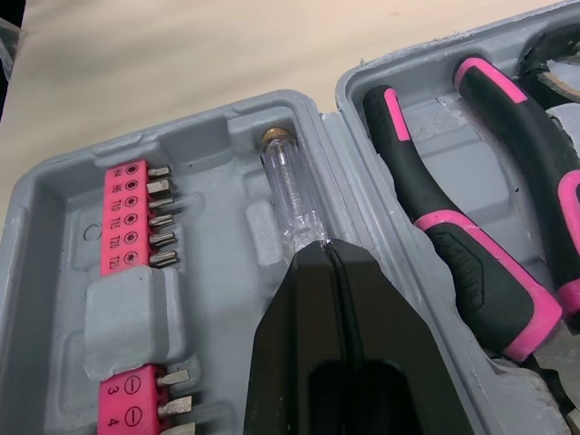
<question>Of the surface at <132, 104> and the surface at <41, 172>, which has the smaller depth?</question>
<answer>the surface at <41, 172></answer>
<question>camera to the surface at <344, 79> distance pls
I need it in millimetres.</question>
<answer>approx. 137 mm</answer>
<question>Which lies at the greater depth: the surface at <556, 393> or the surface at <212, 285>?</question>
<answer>the surface at <212, 285></answer>
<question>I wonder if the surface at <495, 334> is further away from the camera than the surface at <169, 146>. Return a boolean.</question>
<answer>false</answer>
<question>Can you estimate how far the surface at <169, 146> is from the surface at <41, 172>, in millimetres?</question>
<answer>approx. 51 mm</answer>
